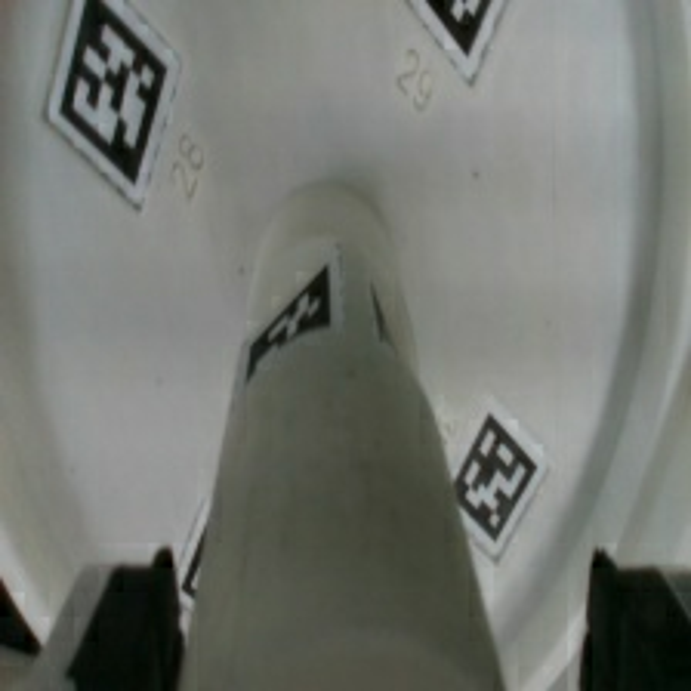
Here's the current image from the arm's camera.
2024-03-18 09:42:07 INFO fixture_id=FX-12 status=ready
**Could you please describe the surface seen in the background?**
It is a smooth, pale surface with a curved raised rim and black-and-white square markers.

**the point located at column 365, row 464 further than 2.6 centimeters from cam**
Yes

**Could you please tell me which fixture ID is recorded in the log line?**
The recorded fixture ID is FX-12.

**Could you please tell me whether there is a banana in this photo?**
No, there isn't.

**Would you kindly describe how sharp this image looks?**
Somewhat blurry and soft.

